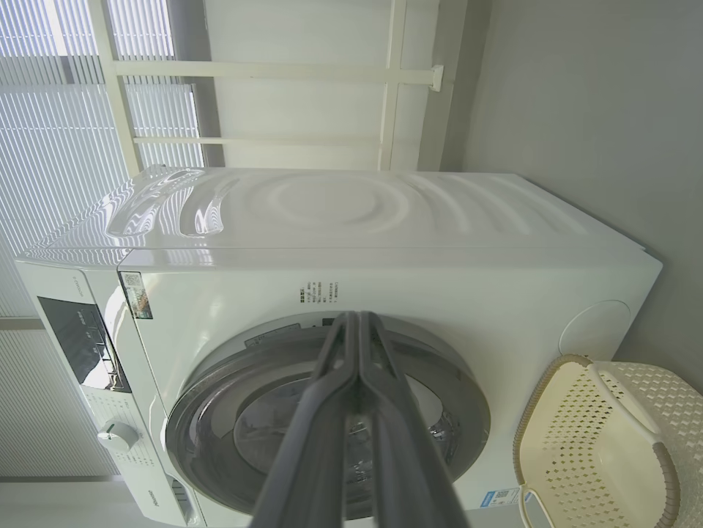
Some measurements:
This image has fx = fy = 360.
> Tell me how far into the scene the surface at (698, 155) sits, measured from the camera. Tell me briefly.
Somewhere near 461 mm.
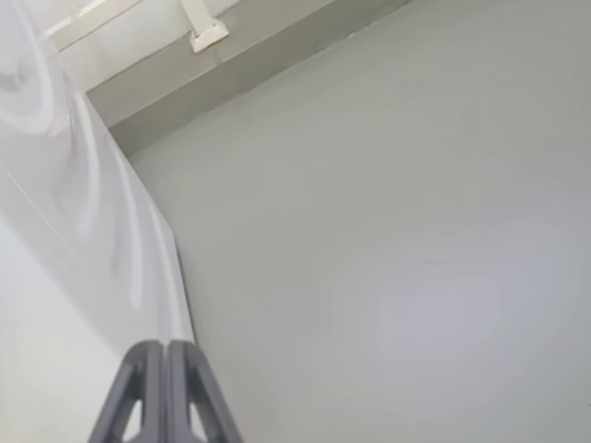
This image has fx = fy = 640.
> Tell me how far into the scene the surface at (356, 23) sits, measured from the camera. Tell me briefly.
Somewhere near 1263 mm.
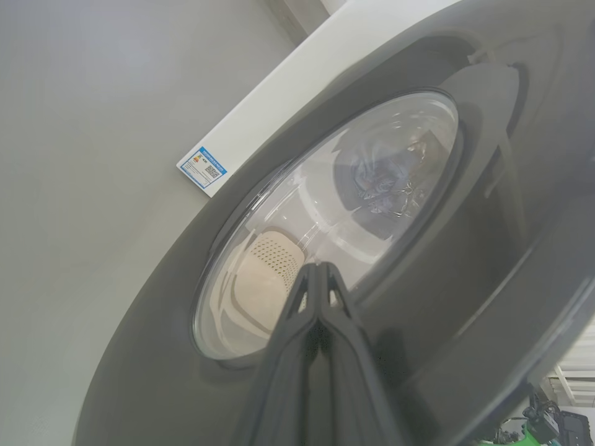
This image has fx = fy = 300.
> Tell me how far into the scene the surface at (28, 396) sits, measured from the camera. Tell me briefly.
Somewhere near 455 mm.
